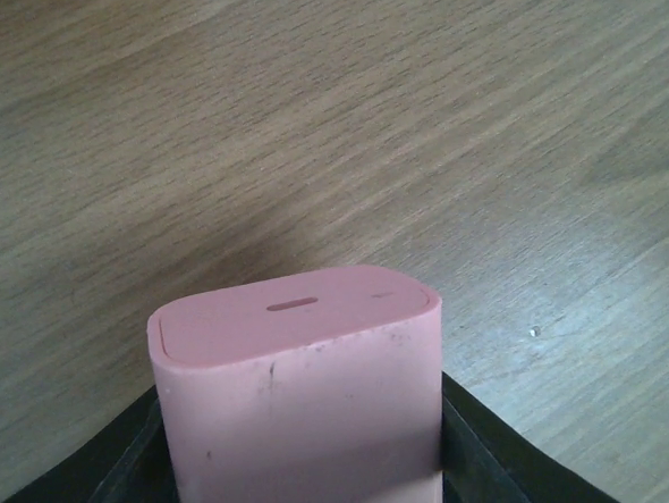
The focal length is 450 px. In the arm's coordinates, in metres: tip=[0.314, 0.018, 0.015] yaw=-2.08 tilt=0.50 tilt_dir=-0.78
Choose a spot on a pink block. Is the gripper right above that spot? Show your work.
Pink block: pixel (299, 383)
Going straight down, the gripper lands at: (307, 394)
Gap right in the image ≈ -0.006 m
Gap up in the image ≈ 0.013 m
Image right, in the arm's axes = (cos(yaw), sin(yaw)) = (cos(-2.08), sin(-2.08)) = (-0.487, -0.873)
Image up, in the arm's axes = (-sin(yaw), cos(yaw)) = (0.873, -0.487)
Move = gap right × image right + gap up × image up = -0.006 × (-0.487, -0.873) + 0.013 × (0.873, -0.487) = (0.014, -0.001) m
Target = tip + move = (0.314, 0.018) + (0.014, -0.001) = (0.328, 0.017) m
Length of the move = √(0.014² + (-0.001)²) = 0.014 m
Lined up (within 0.02 m)? 0.014 < 0.02, so yes
